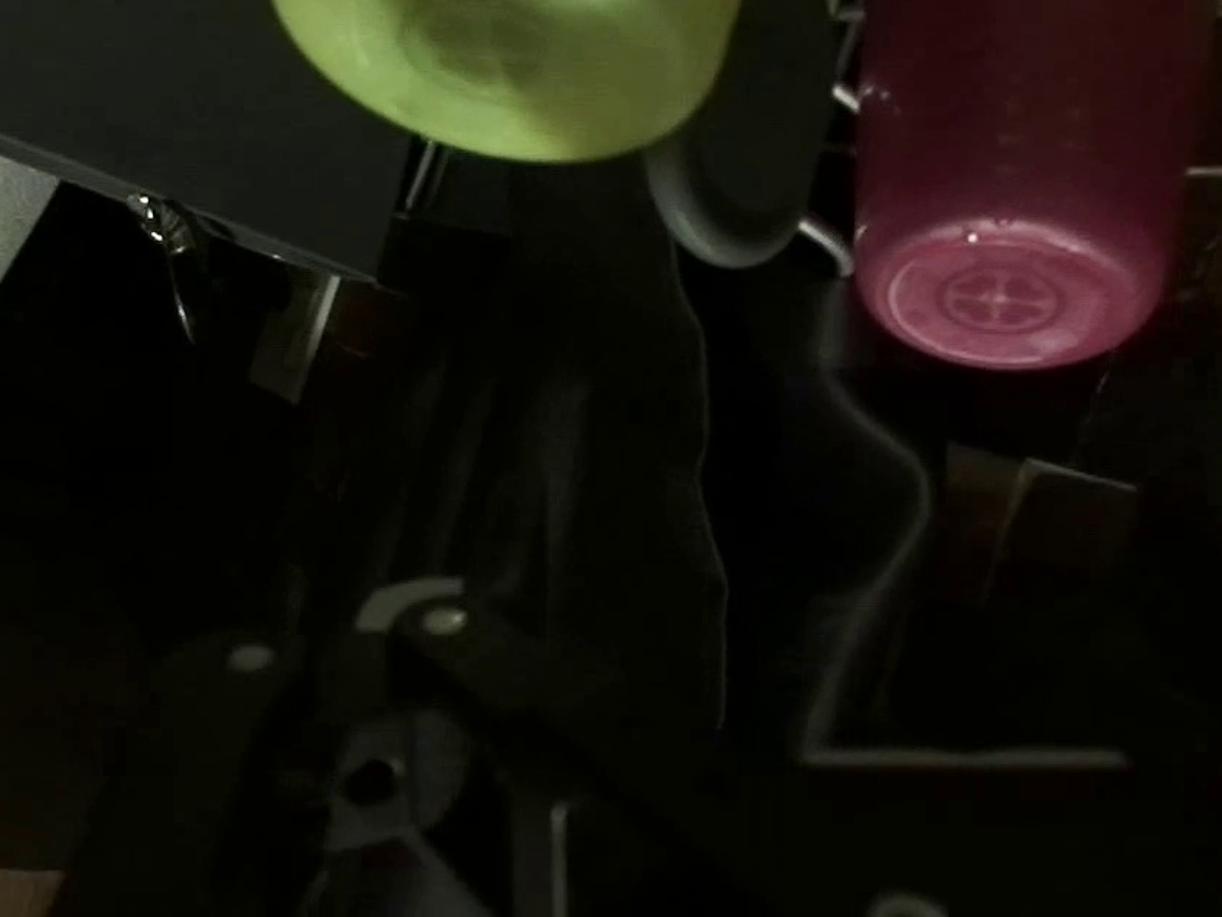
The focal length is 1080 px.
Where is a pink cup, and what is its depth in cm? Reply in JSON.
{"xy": [1033, 124], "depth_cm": 19.2}
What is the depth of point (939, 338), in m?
0.226
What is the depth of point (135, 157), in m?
0.432
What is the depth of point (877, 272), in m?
0.214
